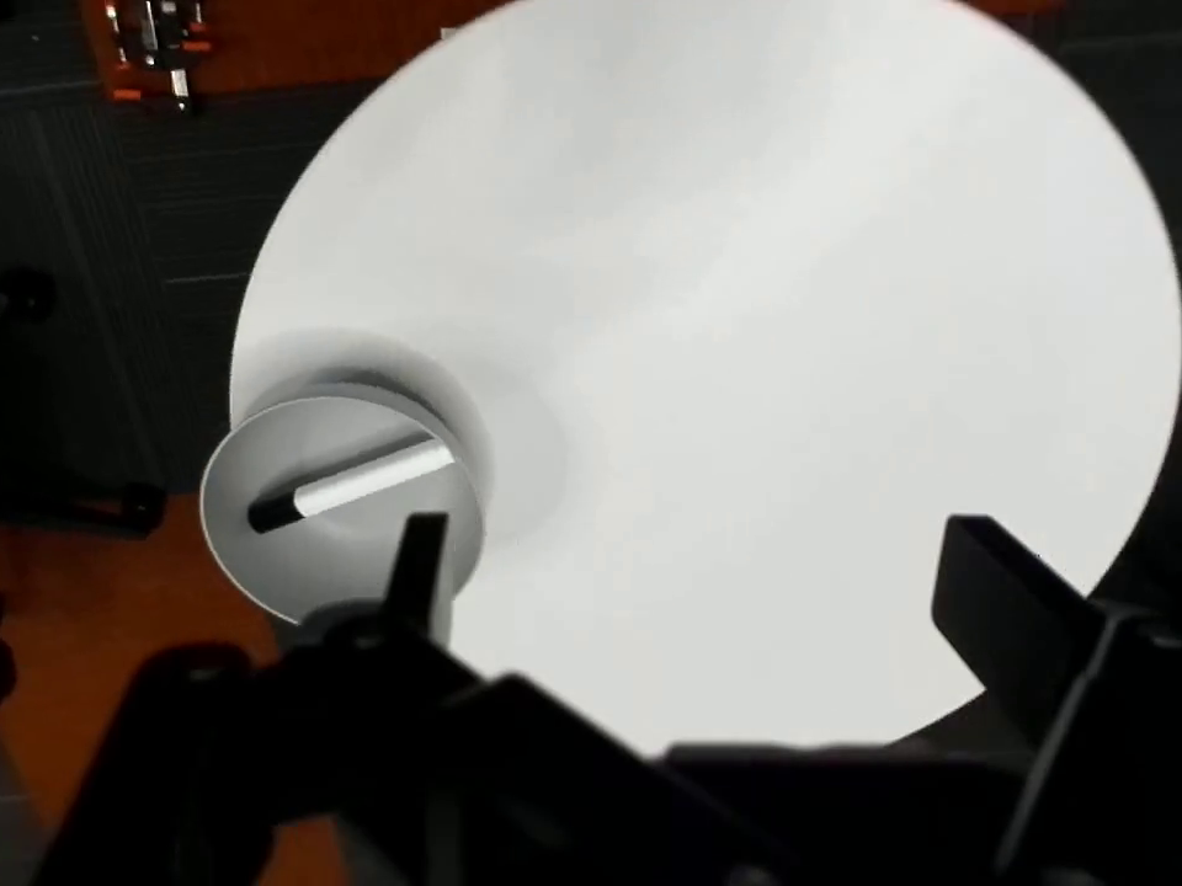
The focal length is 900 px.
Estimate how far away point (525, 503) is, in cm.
61.4
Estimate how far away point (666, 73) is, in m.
0.481
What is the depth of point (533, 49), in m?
0.476
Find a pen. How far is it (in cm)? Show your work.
Pixel: (357, 482)
Edges: (249, 520), (447, 450)
Size in the image = sqrt((447 - 249)^2 + (520 - 450)^2) = 210 px
Actual size ≈ 13.8 cm
Distance from the camera = focal length * actual size / size in the image = 900 * 13.8 / 210 = 59.1 cm
